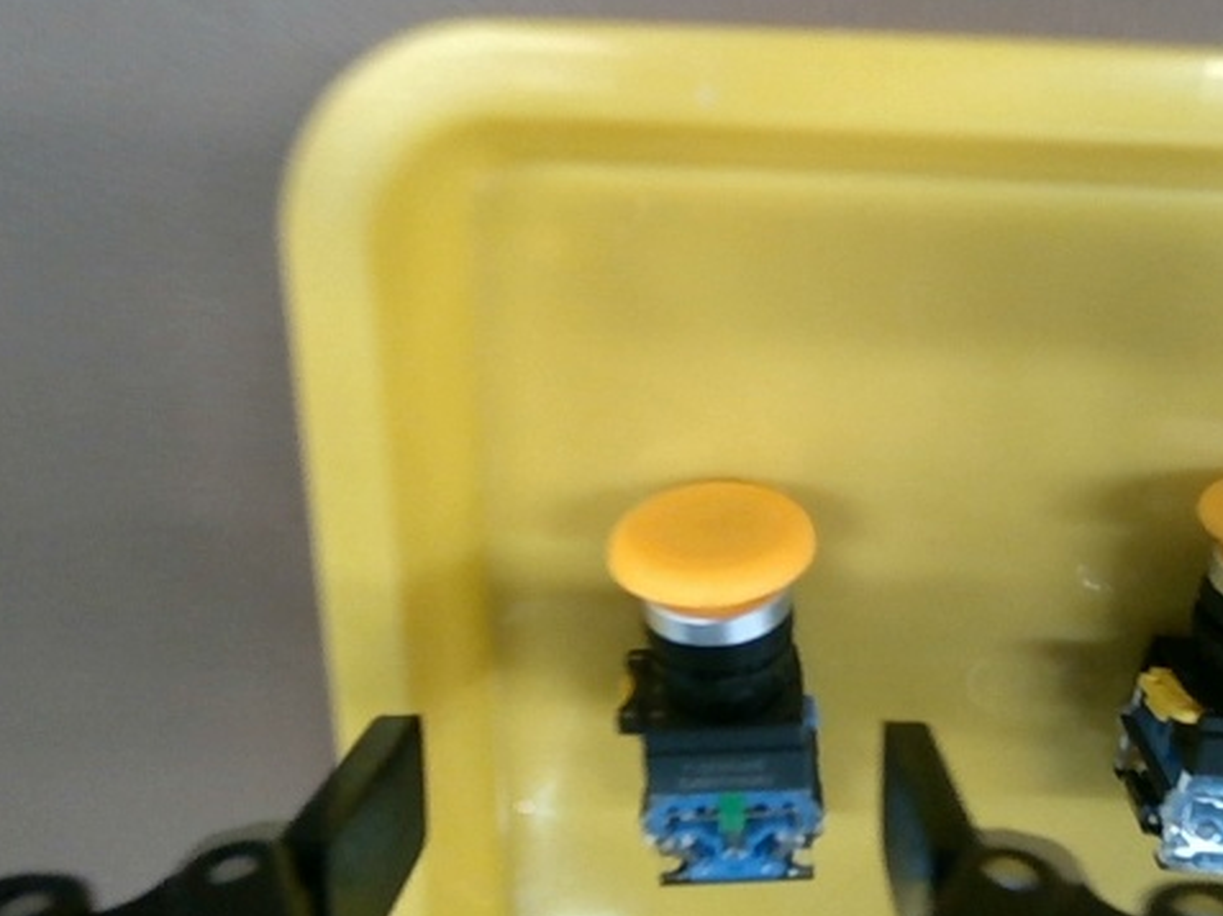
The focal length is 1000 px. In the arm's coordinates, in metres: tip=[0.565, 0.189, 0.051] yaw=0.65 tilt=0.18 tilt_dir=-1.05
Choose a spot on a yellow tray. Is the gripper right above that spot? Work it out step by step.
Yellow tray: pixel (985, 296)
Going straight down, the gripper lands at: (671, 677)
Offset right in the picture ≈ 0.061 m
Offset up in the picture ≈ 0.068 m
Picture right, in the arm's axes = (cos(yaw), sin(yaw)) = (cos(0.65), sin(0.65)) = (0.796, 0.605)
Picture up, in the arm's axes = (-sin(yaw), cos(yaw)) = (-0.605, 0.796)
Move = offset right * picture right + offset up * picture up = 0.061 * (0.796, 0.605) + 0.068 * (-0.605, 0.796) = (0.007, 0.091) m
Goal = tip + move = (0.565, 0.189) + (0.007, 0.091) = (0.572, 0.280) m
Length of the move = sqrt(0.007^2 + 0.091^2) = 0.091 m
Lined up (within 0.02 m)? 0.091 >= 0.02, so no
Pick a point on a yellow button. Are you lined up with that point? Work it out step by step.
Yellow button: pixel (706, 550)
Going straight down, the gripper lands at: (671, 677)
Offset right in the picture ≈ 0.007 m
Offset up in the picture ≈ 0.026 m
Picture right, in the arm's axes = (cos(yaw), sin(yaw)) = (cos(0.65), sin(0.65)) = (0.796, 0.605)
Picture up, in the arm's axes = (-sin(yaw), cos(yaw)) = (-0.605, 0.796)
Move = offset right * picture right + offset up * picture up = 0.007 * (0.796, 0.605) + 0.026 * (-0.605, 0.796) = (-0.010, 0.025) m
Goal = tip + move = (0.565, 0.189) + (-0.010, 0.025) = (0.555, 0.214) m
Length of the move = sqrt((-0.010)^2 + 0.025^2) = 0.027 m
Lined up (within 0.02 m)? 0.027 >= 0.02, so no
